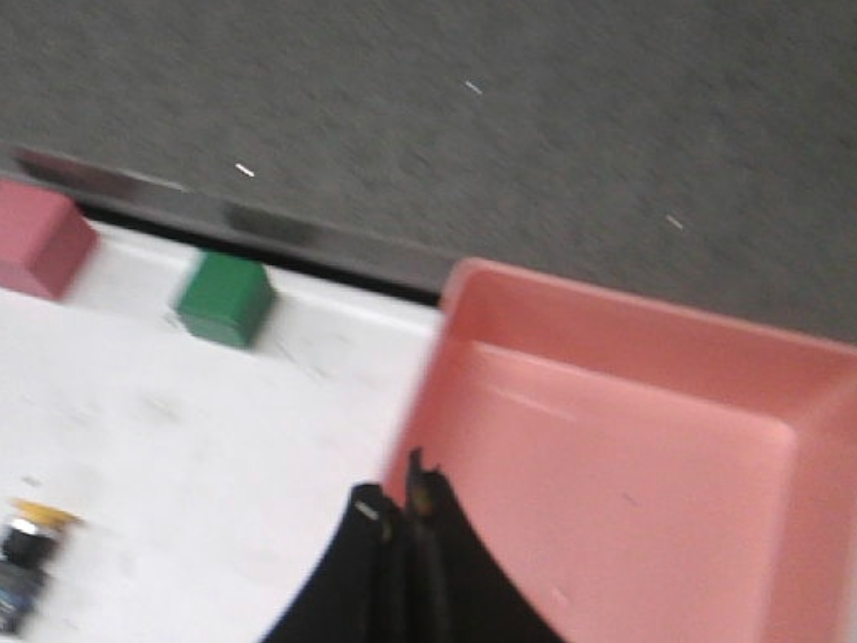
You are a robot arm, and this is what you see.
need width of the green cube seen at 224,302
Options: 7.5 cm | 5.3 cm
5.3 cm
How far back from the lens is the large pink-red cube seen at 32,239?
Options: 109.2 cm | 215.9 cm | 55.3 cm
55.3 cm
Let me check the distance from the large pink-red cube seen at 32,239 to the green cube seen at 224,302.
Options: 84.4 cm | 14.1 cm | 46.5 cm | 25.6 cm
14.1 cm
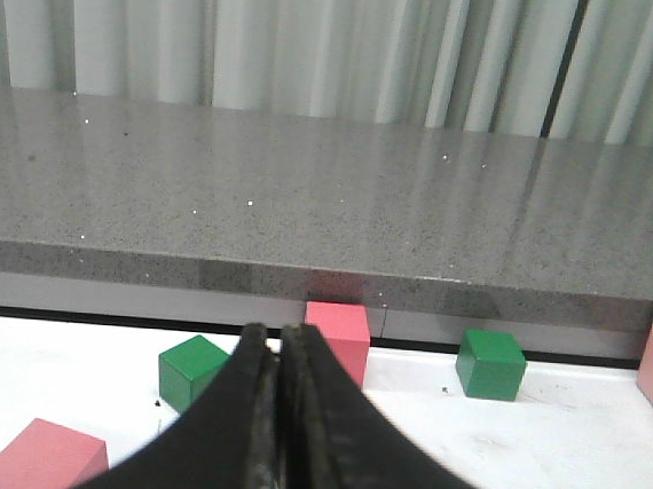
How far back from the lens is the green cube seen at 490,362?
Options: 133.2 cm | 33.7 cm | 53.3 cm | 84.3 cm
53.3 cm
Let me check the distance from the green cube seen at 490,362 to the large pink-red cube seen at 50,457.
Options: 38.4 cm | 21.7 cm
38.4 cm
